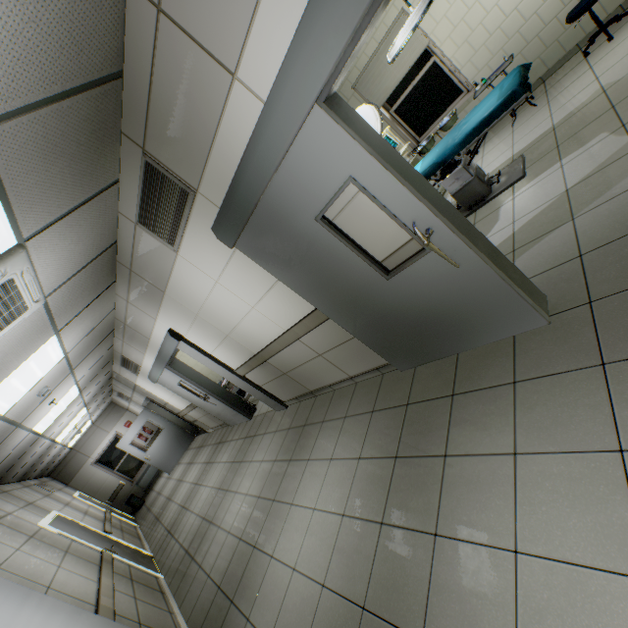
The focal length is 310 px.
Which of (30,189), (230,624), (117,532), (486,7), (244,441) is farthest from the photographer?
(117,532)

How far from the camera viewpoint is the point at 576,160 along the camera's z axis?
3.10m

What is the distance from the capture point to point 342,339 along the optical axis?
343 centimetres

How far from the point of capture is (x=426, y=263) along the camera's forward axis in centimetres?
222

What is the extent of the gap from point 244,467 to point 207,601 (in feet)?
6.10

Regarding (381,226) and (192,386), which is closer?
(381,226)

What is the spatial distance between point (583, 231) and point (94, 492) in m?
15.6

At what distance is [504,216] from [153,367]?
6.73 metres

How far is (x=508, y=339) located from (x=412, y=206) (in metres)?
1.33

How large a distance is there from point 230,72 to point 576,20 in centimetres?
503

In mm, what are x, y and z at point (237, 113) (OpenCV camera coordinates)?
(-488, -1288, 2016)

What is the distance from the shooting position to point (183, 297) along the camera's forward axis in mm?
4094

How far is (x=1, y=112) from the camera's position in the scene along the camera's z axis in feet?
5.13

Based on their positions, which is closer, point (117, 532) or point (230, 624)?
point (230, 624)

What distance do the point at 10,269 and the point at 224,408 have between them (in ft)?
17.5

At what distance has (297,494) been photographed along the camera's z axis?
140 inches

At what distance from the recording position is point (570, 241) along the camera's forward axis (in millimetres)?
2521

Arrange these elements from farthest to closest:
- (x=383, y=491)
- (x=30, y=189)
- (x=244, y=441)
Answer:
(x=244, y=441)
(x=383, y=491)
(x=30, y=189)

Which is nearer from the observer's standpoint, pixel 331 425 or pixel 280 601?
pixel 280 601

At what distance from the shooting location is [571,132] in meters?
3.47

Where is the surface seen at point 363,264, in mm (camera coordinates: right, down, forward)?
(386, -386, 2445)

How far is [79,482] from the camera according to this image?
38.0ft

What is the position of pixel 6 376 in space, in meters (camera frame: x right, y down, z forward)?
(-3.35, 0.68, 3.42)
